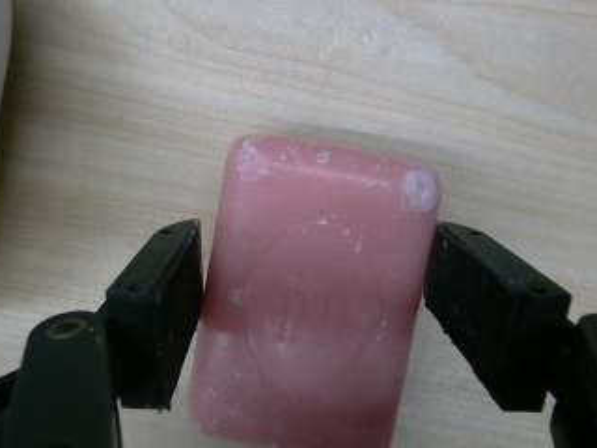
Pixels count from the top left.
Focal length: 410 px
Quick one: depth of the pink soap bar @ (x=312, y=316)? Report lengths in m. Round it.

0.08 meters.

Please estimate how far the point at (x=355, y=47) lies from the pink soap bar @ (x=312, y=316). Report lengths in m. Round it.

0.08 meters.

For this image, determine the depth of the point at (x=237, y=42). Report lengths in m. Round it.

0.12 meters.

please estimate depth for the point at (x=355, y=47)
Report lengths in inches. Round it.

5 inches.

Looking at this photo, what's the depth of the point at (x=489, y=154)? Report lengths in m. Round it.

0.12 meters.

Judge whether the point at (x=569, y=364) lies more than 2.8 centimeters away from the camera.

Yes.

